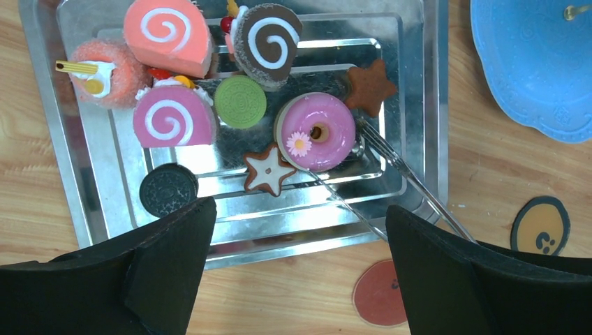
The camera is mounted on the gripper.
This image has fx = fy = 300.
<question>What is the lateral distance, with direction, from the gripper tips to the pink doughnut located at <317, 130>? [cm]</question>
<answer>Right by 1.2 cm.</answer>
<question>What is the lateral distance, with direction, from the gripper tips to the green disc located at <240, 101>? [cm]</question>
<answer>Left by 5.4 cm.</answer>
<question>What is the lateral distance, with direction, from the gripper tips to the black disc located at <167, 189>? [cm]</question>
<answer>Left by 11.4 cm.</answer>
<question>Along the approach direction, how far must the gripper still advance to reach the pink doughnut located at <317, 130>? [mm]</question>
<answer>About 102 mm.</answer>
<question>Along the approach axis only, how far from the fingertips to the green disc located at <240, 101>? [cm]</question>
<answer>About 12.9 cm.</answer>
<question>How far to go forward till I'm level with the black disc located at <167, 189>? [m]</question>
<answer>About 0.067 m.</answer>
